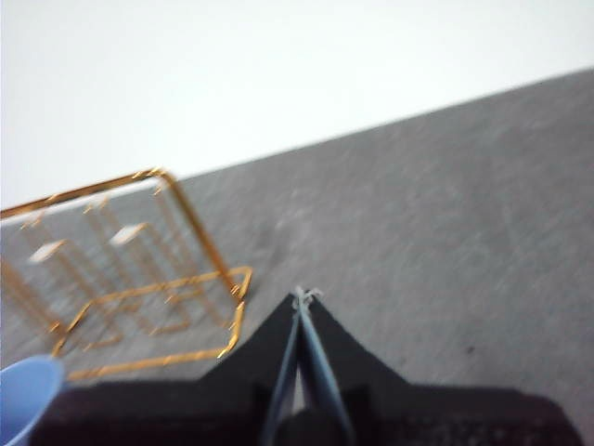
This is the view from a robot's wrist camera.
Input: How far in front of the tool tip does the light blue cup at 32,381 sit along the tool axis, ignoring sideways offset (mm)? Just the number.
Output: 139
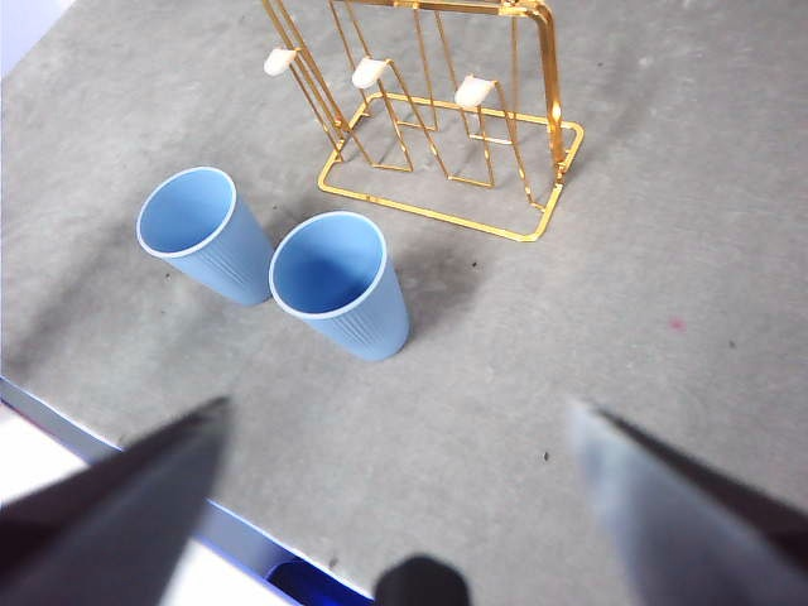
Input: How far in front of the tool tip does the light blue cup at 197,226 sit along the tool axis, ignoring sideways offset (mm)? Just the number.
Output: 376
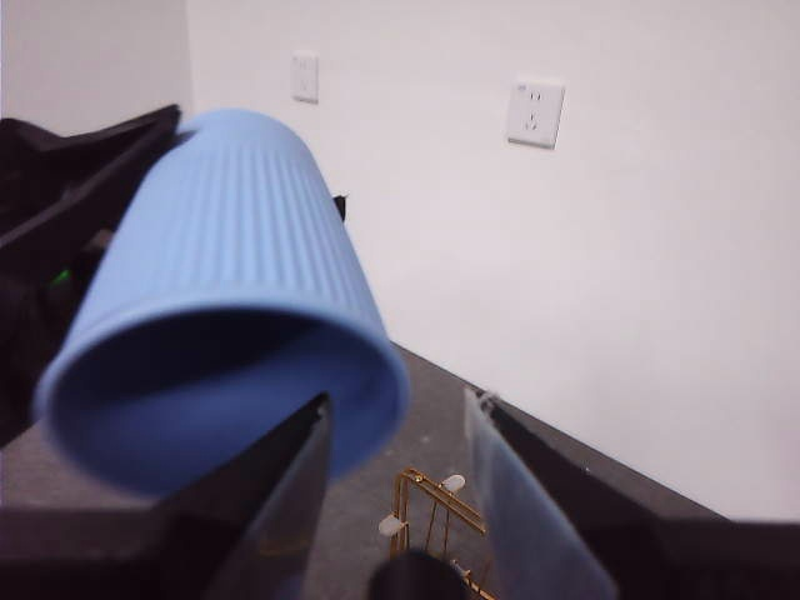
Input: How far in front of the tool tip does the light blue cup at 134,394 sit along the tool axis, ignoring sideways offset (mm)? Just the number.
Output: 24
